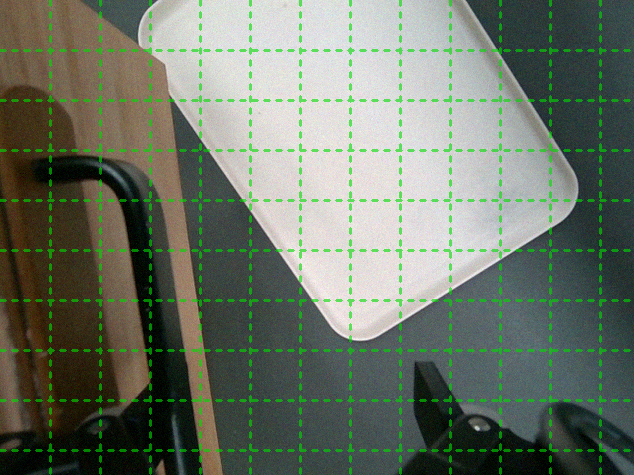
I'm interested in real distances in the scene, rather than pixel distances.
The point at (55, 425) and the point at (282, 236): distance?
27.6 centimeters.
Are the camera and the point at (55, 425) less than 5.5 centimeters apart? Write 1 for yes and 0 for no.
0
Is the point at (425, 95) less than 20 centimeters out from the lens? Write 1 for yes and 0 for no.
0
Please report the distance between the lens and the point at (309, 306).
38.8 centimeters.
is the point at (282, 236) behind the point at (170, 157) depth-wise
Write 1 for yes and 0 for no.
1
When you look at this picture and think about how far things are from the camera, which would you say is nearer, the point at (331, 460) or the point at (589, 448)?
The point at (589, 448).
